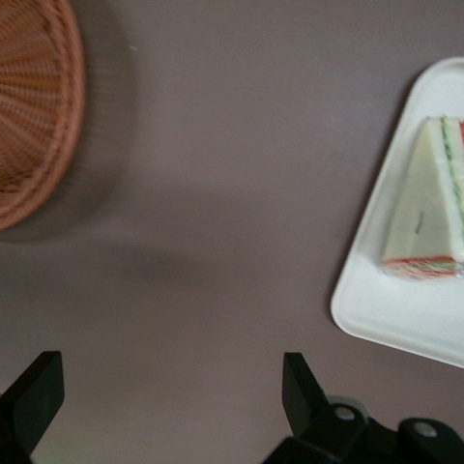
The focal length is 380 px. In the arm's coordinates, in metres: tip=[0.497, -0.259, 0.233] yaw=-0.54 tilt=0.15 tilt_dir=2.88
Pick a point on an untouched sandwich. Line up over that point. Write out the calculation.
Untouched sandwich: pixel (449, 231)
Where the gripper would land: (222, 243)
Error right in the picture ≈ 0.175 m
Error up in the picture ≈ 0.030 m
Picture right, in the arm's axes = (cos(yaw), sin(yaw)) = (cos(-0.54), sin(-0.54)) = (0.858, -0.514)
Picture up, in the arm's axes = (-sin(yaw), cos(yaw)) = (0.514, 0.858)
Move = error right * picture right + error up * picture up = 0.175 * (0.858, -0.514) + 0.030 * (0.514, 0.858) = (0.166, -0.064) m
Target = tip + move = (0.497, -0.259) + (0.166, -0.064) = (0.663, -0.323) m
Distance to move = sqrt(0.166^2 + (-0.064)^2) = 0.178 m
Already lined up (within 0.02 m)? 0.178 >= 0.02, so no
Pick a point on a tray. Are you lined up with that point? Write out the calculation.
Tray: pixel (453, 321)
Where the gripper would land: (222, 243)
Error right in the picture ≈ 0.227 m
Error up in the picture ≈ -0.073 m
Picture right, in the arm's axes = (cos(yaw), sin(yaw)) = (cos(-0.54), sin(-0.54)) = (0.858, -0.514)
Picture up, in the arm's axes = (-sin(yaw), cos(yaw)) = (0.514, 0.858)
Move = error right * picture right + error up * picture up = 0.227 * (0.858, -0.514) + (-0.073) * (0.514, 0.858) = (0.157, -0.179) m
Target = tip + move = (0.497, -0.259) + (0.157, -0.179) = (0.654, -0.438) m
Distance to move = sqrt(0.157^2 + (-0.179)^2) = 0.238 m
Lined up (within 0.02 m)? 0.238 >= 0.02, so no
